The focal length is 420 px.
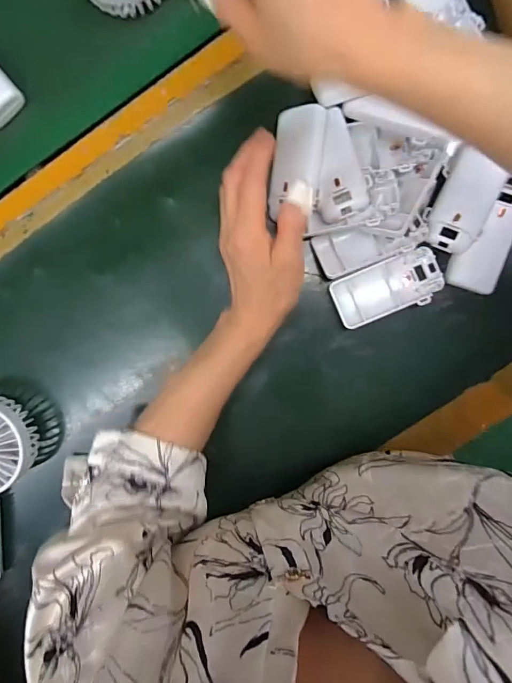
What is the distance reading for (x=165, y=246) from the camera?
387 millimetres

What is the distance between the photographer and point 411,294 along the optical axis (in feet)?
1.244

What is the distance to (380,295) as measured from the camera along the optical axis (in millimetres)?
385

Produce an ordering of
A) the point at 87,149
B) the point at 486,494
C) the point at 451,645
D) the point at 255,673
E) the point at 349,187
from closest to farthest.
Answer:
the point at 451,645 → the point at 255,673 → the point at 486,494 → the point at 349,187 → the point at 87,149

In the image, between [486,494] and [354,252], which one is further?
[354,252]

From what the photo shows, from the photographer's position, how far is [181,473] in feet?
1.082

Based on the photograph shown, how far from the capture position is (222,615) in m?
0.248

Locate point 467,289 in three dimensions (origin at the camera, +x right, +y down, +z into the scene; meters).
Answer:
(0.192, -0.047, 0.379)

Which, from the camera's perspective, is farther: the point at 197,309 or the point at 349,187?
the point at 197,309

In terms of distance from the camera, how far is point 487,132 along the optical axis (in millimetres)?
232

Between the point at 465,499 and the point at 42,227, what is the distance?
398 millimetres

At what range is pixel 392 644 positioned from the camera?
0.675 ft

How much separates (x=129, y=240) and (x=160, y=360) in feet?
0.377

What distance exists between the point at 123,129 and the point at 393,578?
40.5 cm

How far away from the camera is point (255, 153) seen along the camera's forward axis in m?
0.302

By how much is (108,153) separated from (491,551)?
410 mm

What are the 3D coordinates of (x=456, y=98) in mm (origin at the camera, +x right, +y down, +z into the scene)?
(110, -133, 229)

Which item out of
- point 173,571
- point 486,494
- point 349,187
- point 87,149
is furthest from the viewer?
point 87,149

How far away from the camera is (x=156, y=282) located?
39.4 cm

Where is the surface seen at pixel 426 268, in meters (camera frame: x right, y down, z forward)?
(0.154, -0.067, 0.379)

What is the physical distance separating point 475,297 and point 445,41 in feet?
0.743

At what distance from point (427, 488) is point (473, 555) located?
0.165 feet

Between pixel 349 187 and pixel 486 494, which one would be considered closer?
pixel 486 494
